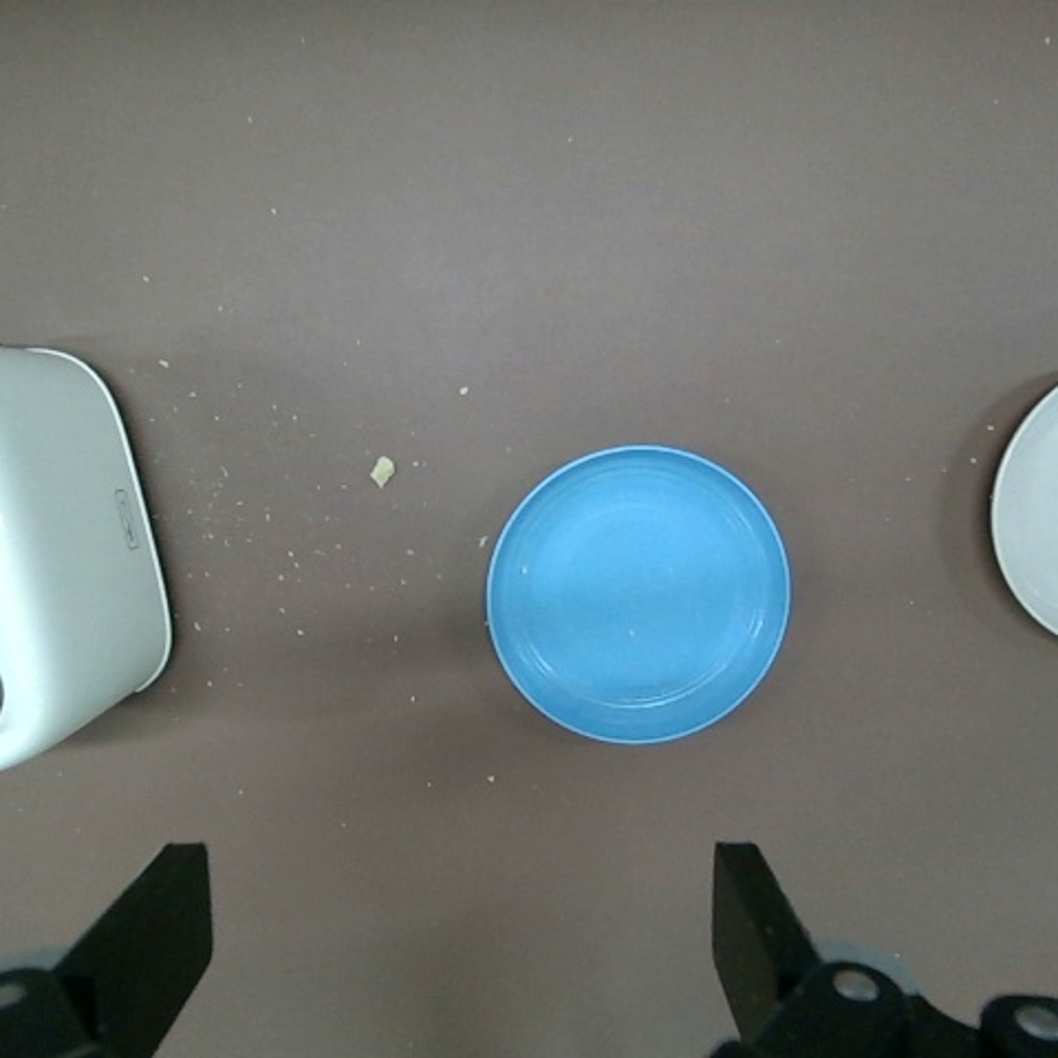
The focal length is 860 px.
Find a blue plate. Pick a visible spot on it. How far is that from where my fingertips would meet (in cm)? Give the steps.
Where the fingertips would meet: at (464, 861), depth ≈ 16.4 cm
Blue plate: at (640, 591), depth ≈ 57.4 cm
Forward = object depth - fingertip depth = 57.4 - 16.4 = 41.0 cm
Right of the fingertips ≈ 9.2 cm
Down from the fingertips ≈ -2.6 cm
Straight-line distance = sqrt(forward^2 + right^2 + down^2) = sqrt(41.0^2 + 9.2^2 + (-2.6)^2) = 42.1 cm
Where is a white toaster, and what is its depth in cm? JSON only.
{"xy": [51, 508], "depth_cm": 44.4}
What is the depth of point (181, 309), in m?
0.550
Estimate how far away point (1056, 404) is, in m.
0.553
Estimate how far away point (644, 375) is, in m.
0.560
